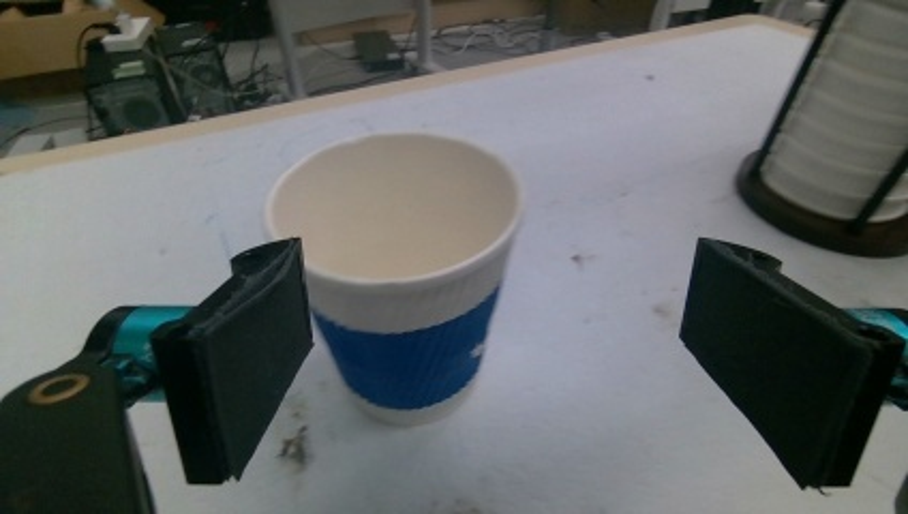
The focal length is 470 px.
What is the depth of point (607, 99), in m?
0.41
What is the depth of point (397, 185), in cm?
17.5
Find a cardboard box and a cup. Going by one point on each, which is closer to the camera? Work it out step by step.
Cardboard box: pixel (39, 37), depth: about 177.4 cm
Cup: pixel (399, 204), depth: about 17.7 cm
Compare the depths: 17.7 < 177.4
Closer: cup
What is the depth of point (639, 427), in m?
0.18
